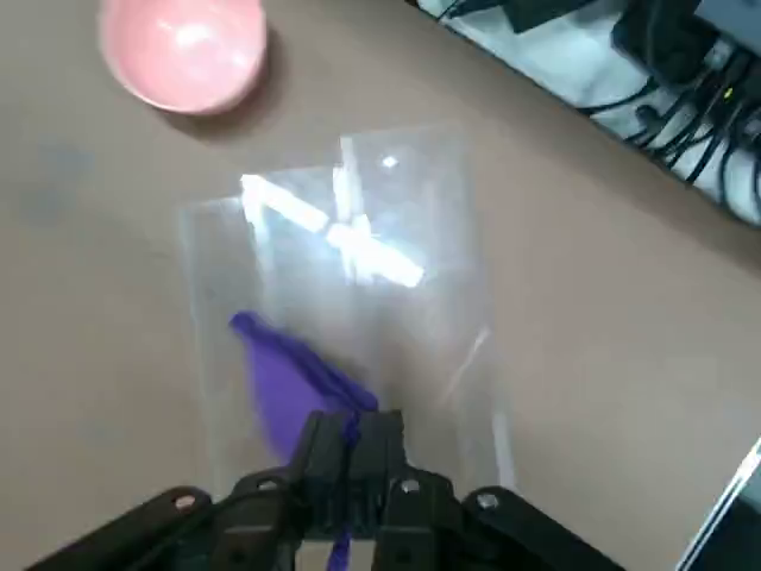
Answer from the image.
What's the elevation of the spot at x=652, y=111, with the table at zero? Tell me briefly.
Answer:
The spot at x=652, y=111 is 1.9 cm above the table.
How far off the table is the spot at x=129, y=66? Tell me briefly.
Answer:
Relative to the table, the height of the spot at x=129, y=66 is 1.9 cm.
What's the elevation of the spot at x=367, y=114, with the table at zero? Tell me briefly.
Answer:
The spot at x=367, y=114 is 0.0 cm above the table.
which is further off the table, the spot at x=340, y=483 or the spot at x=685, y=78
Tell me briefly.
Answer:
Of the spot at x=340, y=483 and the spot at x=685, y=78, the spot at x=340, y=483 is higher.
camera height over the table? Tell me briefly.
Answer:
The camera is 42.8 cm above the table.
